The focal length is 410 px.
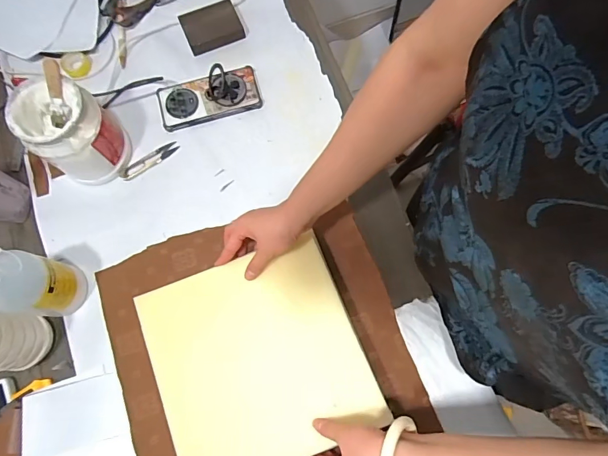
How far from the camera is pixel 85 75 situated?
76.2cm

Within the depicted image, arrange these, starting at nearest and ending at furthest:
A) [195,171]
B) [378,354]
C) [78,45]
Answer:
[378,354] → [195,171] → [78,45]

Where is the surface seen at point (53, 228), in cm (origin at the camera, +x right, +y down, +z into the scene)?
(-40.3, 0.1, 66.1)

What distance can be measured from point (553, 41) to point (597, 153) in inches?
2.24

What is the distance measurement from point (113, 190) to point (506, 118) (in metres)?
0.632

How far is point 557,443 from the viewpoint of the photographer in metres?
0.369

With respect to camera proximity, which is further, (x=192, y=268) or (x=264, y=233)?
(x=192, y=268)

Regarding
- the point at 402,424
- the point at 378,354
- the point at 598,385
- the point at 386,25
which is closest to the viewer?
the point at 598,385

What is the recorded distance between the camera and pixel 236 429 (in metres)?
0.528

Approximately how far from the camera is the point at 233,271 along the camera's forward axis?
592mm

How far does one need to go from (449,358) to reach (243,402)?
30.5cm

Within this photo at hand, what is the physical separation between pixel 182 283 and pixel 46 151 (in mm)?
261

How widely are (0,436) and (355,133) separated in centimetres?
63.5

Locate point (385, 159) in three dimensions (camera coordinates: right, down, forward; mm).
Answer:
(89, -75, 452)

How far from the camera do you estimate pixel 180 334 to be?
22.31 inches

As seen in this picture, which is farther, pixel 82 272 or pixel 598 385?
pixel 82 272

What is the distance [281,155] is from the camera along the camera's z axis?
69.9 centimetres

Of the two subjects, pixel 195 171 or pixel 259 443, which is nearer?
pixel 259 443

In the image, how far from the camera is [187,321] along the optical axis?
573 millimetres

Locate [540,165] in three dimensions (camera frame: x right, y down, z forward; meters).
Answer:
(0.117, -0.031, 0.204)

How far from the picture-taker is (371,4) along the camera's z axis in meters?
1.653

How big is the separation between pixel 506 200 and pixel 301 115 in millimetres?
526

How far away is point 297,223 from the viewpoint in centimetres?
51.9
